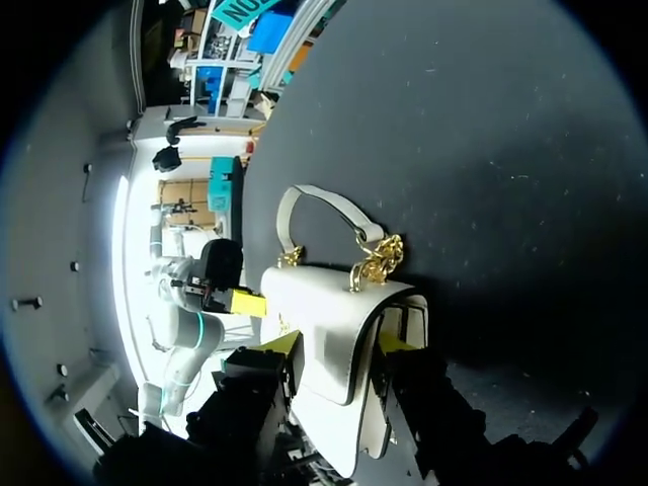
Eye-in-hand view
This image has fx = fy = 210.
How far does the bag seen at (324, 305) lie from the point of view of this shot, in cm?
12.2 centimetres

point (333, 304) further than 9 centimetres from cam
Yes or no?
yes

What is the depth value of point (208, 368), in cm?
231.4 centimetres

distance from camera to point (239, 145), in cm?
299.8 centimetres

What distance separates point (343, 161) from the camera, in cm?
17.2 centimetres

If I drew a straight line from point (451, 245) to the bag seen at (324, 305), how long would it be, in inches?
3.0 inches

